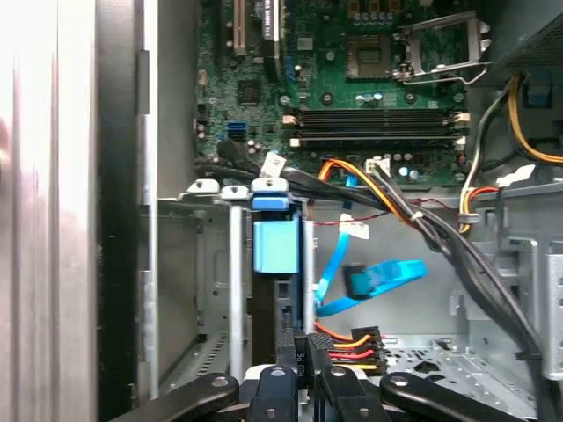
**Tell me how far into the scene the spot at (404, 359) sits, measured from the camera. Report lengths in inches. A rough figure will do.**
12 inches

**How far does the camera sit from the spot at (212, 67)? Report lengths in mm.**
322 millimeters

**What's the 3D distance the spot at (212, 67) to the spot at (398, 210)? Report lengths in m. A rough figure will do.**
0.21 meters

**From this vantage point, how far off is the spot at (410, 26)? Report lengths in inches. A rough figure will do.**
12 inches

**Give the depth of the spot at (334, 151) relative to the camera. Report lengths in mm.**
311 millimeters

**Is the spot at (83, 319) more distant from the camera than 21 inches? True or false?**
False

